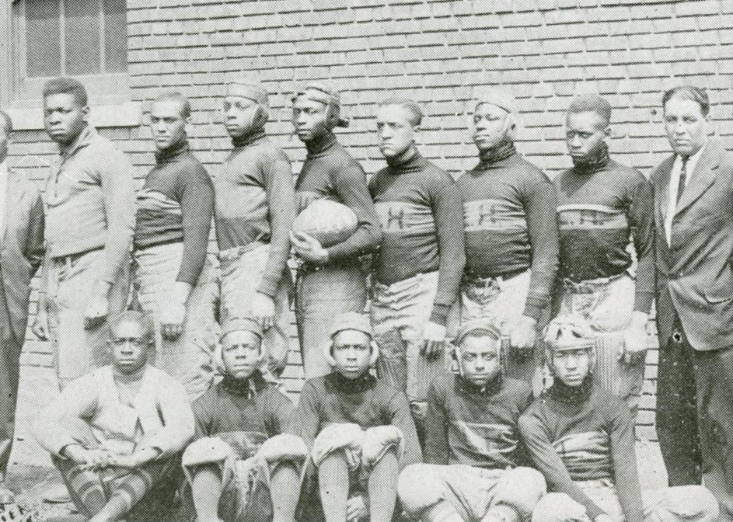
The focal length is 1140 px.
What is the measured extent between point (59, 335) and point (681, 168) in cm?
299

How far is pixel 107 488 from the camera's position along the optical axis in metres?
4.85

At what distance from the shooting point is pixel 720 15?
639 cm

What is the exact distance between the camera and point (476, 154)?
6926 millimetres

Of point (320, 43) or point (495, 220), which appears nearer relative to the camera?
point (495, 220)

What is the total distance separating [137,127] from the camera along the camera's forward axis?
7744 millimetres

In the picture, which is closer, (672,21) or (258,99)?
(258,99)

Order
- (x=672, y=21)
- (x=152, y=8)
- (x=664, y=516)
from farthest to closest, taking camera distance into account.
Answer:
(x=152, y=8) → (x=672, y=21) → (x=664, y=516)

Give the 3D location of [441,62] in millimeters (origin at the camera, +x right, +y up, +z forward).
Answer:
(457, 1218, 6986)

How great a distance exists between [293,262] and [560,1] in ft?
7.50

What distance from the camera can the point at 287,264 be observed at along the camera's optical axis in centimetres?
525

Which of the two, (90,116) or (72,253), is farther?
(90,116)

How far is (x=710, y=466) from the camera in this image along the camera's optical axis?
15.8 ft

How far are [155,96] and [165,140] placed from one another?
2.41 metres

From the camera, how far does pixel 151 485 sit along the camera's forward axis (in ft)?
16.1

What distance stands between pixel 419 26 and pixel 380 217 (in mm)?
2215

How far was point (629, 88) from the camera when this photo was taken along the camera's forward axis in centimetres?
661

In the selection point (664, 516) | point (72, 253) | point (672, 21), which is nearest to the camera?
point (664, 516)

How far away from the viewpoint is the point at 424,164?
5223 mm

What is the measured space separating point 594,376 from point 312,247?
1363 millimetres

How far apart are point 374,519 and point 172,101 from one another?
85.4 inches

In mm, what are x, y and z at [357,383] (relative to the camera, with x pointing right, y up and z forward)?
(-41, -534, 4973)

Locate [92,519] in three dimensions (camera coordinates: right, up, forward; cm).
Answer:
(-113, -107, 470)
